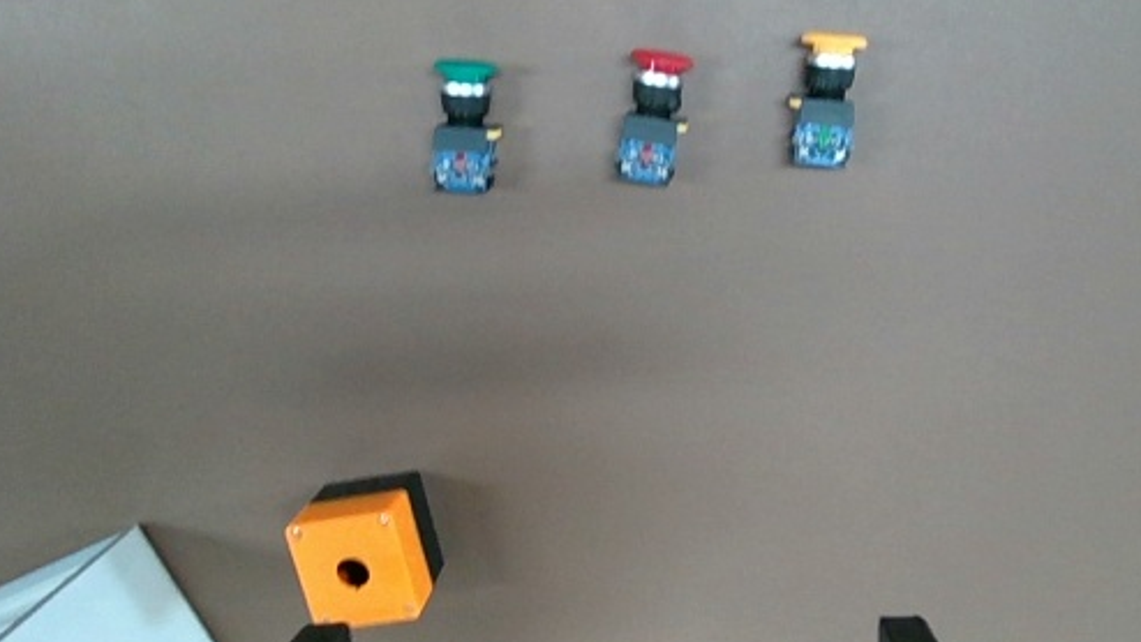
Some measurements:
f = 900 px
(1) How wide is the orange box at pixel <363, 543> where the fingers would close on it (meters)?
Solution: The estimated width of the orange box at pixel <363, 543> is 0.090 meters.
